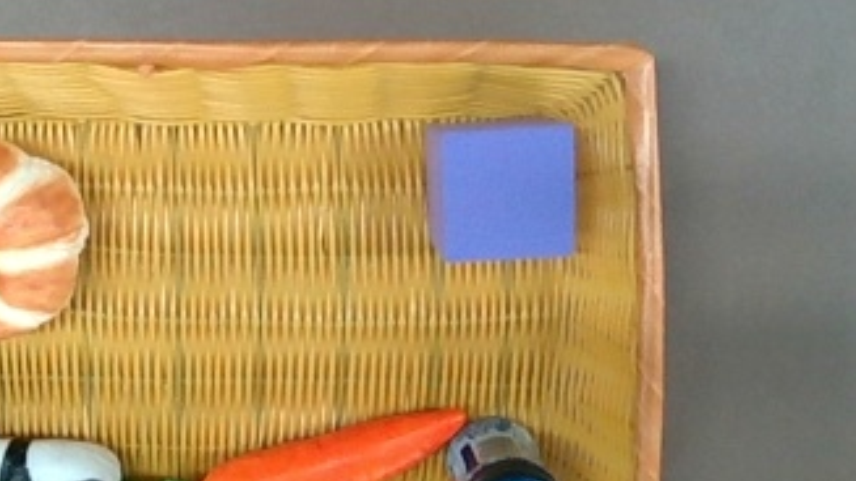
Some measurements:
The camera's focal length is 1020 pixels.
Q1. Is the purple cube at (501, 179) too wide to grasp if the fingers open to 2.8cm?
A1. Yes

Q2. Moving the purple cube at (501, 179) toward the croissant: is that a move to the left or to the right in this view?
A2. Left

Q3. right or left: to end up in the horizontal centre of the frame, which way does the basket at (268, 299) move?
A3. Right

Q4. Which way does the basket at (268, 299) have to go in the picture to reach the purple cube at (501, 179)? Up or down?
A4. Up

Q5. is the croissant down or up from the basket at (268, 299) in the frame
A5. Up

